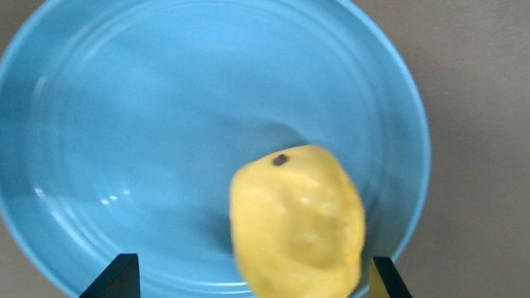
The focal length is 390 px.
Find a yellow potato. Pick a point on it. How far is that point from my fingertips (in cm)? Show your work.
Where the fingertips would meet: pixel (258, 264), depth ≈ 16.4 cm
Yellow potato: pixel (297, 231), depth ≈ 16.3 cm
Ahead = object depth − fingertip depth = 16.3 − 16.4 = -0.1 cm
Right of the fingertips ≈ 1.6 cm
Down from the fingertips ≈ -1.4 cm
Straight-line distance = √(ahead² + right² + down²) = √((-0.1)² + 1.6² + (-1.4)²) = 2.1 cm
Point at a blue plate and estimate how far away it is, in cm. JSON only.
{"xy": [109, 130], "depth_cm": 18.4}
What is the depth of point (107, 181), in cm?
19.3
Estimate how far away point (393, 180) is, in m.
0.190
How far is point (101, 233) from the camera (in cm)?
20.1
